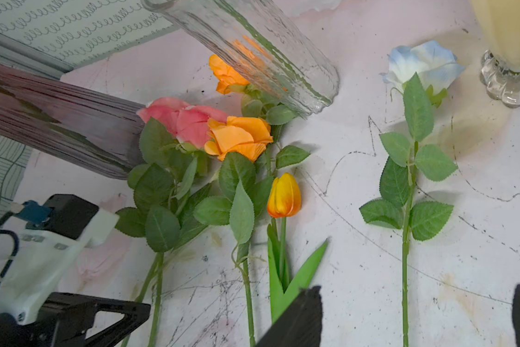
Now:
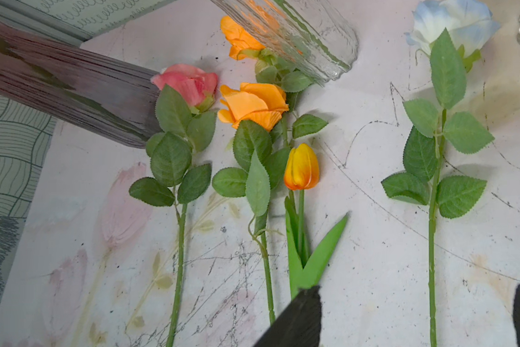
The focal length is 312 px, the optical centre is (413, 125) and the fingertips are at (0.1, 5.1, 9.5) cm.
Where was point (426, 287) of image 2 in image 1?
[400, 306]
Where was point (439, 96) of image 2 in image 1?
[411, 130]
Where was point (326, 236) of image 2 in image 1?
[306, 261]
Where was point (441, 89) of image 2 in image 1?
[412, 123]
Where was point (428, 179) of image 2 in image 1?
[402, 204]
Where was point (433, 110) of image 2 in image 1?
[406, 142]
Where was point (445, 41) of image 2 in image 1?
[415, 83]
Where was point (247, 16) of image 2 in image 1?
[237, 59]
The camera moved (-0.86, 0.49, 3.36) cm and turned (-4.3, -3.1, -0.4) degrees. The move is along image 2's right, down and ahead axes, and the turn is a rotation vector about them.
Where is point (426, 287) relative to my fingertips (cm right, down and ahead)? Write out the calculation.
Same point in image 1: (400, 306)
Lens distortion: small, but non-square pixels can throw off triangulation
Depth by eye ≈ 27.4 cm
Right of the camera ≈ 1.1 cm
Down from the camera ≈ 13.2 cm
Offset = (right, down, depth) - fingertips = (1.1, 13.2, 27.4) - (0.1, 5.1, 9.5) = (1.0, 8.1, 17.9) cm
Between the fingers? no
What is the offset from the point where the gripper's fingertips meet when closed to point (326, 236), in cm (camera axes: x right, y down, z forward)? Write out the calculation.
Same point in image 1: (306, 261)
Lens distortion: small
With the camera's turn undone = (306, 261) rotated by (4.3, 3.1, 0.4) degrees = (326, 231)
Disparity in y = 231 - 236 = -5 px, too small to triangulate
Depth by eye ≈ 30.3 cm
Right of the camera ≈ -8.5 cm
Down from the camera ≈ 10.0 cm
Offset = (right, down, depth) - fingertips = (-8.5, 10.0, 30.3) - (0.1, 5.1, 9.5) = (-8.6, 4.9, 20.8) cm
Between the fingers? no
